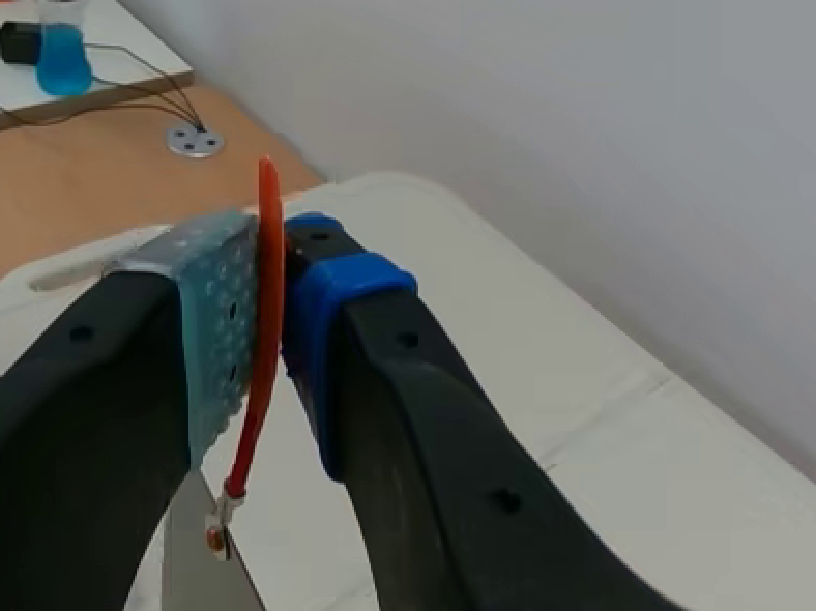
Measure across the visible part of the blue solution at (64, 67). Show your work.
Actual size ≈ 8.8 cm
Edges: (64, 25), (64, 94)
Apparent size = 94 - 25 = 69 px
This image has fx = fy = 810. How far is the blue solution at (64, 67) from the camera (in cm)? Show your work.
Depth = focal length * actual size / apparent size = 810 * 8.8 / 69 = 103.3 cm
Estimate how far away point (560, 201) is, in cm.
75.2
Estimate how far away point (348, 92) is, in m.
0.943
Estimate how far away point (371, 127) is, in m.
0.928
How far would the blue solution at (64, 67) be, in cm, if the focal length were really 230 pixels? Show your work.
Depth = focal length * actual size / apparent size = 230 * 8.8 / 69 = 29.3 cm
